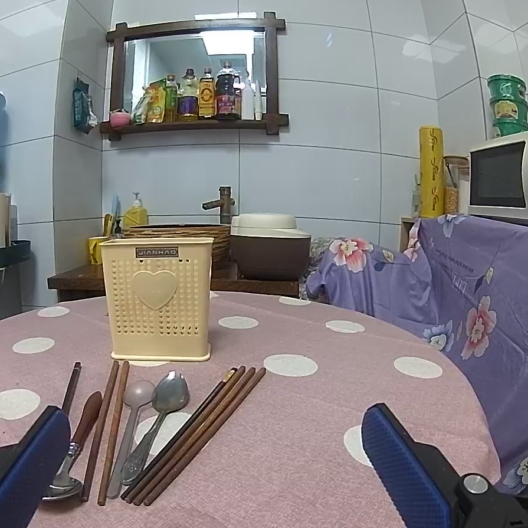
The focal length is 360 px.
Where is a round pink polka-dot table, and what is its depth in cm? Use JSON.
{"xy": [332, 394], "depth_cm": 37.4}
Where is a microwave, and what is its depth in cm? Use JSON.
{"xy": [509, 177], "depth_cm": 72.1}
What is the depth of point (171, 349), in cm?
46.9
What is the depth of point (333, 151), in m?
1.333
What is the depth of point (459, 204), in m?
1.030
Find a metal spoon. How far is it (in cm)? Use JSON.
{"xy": [156, 423], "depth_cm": 31.9}
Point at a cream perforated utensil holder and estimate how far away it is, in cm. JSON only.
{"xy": [160, 299], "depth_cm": 44.9}
